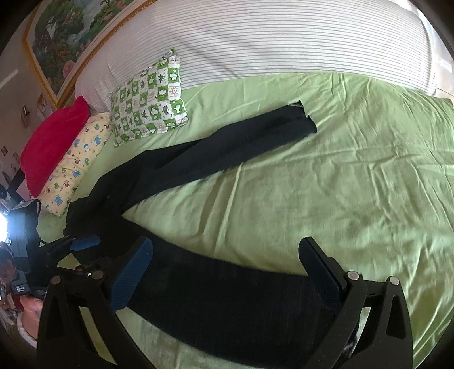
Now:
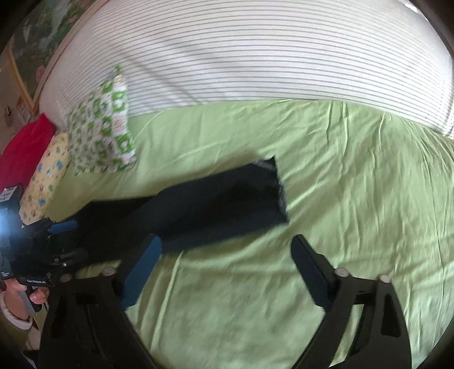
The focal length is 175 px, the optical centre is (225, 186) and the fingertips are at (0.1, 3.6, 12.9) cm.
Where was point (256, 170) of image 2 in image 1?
[289, 108]
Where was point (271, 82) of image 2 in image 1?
[288, 62]
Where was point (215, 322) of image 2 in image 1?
[280, 196]
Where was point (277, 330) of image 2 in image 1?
[329, 193]
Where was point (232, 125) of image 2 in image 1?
[267, 88]
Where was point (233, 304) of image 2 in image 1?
[292, 179]
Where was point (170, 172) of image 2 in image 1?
[222, 121]
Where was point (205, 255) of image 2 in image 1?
[262, 158]
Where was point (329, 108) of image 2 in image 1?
[331, 75]
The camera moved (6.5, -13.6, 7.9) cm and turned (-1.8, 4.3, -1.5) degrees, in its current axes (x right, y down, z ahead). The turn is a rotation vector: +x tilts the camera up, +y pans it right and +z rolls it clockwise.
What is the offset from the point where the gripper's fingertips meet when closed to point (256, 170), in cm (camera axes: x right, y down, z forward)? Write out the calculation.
Match in image 1: (289, 108)
Lens distortion: too large to triangulate
Depth by eye ~ 22.3 cm
Right of the camera ~ 3.9 cm
Down from the camera ~ -2.2 cm
From the fingertips = (right, down, depth) - fingertips = (3.9, -2.2, 22.3) - (0.1, 3.6, 12.9) = (3.8, -5.8, 9.4) cm
Between the fingers? no
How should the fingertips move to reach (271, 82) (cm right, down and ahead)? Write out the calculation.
Match in image 1: (288, 62)
Lens distortion: too large to triangulate
Depth by eye ~ 24.6 cm
Right of the camera ~ 7.6 cm
Down from the camera ~ -17.3 cm
From the fingertips = (right, down, depth) - fingertips = (7.6, -17.3, 24.6) - (0.1, 3.6, 12.9) = (7.5, -20.9, 11.7) cm
Between the fingers? no
